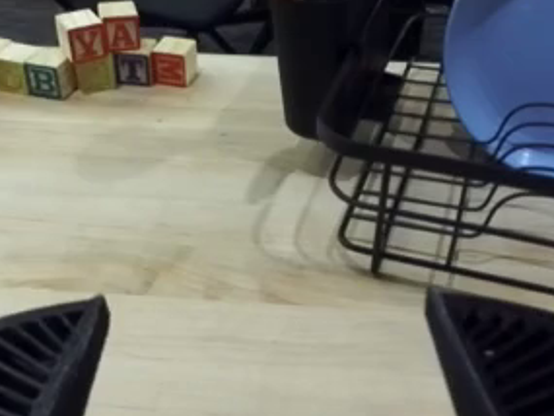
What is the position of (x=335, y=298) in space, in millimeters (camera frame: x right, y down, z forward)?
(33, 52, 408)

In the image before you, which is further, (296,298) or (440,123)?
(440,123)

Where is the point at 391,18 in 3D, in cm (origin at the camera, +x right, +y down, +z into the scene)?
(8.8, -14.7, 56.1)

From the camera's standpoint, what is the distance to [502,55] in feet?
1.64

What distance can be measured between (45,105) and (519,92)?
14.29 inches

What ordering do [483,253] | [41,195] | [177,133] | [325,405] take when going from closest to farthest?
[325,405], [483,253], [41,195], [177,133]

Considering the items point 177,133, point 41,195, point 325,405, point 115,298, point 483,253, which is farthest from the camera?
point 177,133

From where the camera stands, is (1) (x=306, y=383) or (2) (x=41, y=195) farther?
(2) (x=41, y=195)

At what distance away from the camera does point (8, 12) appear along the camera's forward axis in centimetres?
276.6

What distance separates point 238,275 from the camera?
16.55 inches

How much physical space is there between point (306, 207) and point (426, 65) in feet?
0.79

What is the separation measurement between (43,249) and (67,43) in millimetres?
202

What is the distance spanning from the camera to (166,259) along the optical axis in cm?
43.0

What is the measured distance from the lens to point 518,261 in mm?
437

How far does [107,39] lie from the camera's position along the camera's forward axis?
57.3cm

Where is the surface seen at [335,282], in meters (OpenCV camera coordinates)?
(0.034, 0.044, 0.418)

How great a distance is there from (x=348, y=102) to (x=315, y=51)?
1.82 inches

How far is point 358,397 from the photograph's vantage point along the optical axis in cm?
35.3

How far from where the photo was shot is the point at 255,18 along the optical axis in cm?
208.1

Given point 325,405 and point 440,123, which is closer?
point 325,405

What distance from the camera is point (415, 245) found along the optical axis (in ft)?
1.46

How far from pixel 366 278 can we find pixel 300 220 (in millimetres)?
65

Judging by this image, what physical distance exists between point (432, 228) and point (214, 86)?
247 mm
